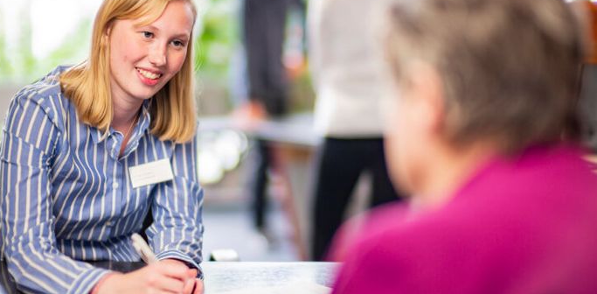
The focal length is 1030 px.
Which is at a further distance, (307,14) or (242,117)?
(307,14)

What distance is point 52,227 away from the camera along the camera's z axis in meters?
2.03

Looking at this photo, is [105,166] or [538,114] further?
[105,166]

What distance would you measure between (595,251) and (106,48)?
1.43 meters

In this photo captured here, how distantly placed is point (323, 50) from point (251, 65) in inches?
79.6

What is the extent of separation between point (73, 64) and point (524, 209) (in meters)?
1.59

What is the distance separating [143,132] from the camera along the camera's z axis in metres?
2.18

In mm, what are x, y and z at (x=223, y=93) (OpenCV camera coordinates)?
(-526, -376, 7201)

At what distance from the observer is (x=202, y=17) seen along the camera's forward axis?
277 inches

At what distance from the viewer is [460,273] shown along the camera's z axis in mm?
866

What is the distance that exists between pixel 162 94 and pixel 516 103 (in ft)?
4.53

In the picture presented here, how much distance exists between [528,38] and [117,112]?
4.47 ft

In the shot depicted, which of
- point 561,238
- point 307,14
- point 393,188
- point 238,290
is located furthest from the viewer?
point 307,14

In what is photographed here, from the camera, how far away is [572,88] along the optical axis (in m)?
0.94

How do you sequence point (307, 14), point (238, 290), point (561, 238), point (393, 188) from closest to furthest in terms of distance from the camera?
point (561, 238) → point (238, 290) → point (393, 188) → point (307, 14)

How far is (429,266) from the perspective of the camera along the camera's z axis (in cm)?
87

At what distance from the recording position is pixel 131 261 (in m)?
2.24

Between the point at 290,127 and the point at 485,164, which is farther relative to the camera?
the point at 290,127

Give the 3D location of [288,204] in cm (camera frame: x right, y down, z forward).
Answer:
(-6, 31, 551)

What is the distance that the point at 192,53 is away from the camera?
2.21 metres

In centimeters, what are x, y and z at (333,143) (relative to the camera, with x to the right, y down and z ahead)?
(14, -1, 404)

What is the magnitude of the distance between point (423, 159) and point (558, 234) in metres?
0.16

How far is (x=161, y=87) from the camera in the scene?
2118mm
